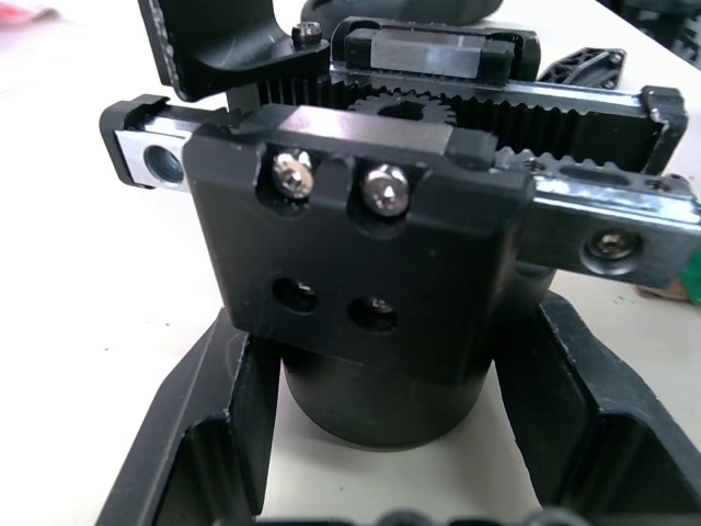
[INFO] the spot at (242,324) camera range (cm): 6.5
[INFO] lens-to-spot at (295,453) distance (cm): 8.9
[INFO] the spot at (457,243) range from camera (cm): 5.0
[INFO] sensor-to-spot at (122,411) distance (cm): 9.4
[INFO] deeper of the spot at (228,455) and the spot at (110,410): spot at (110,410)
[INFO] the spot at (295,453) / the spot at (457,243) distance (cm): 6.2
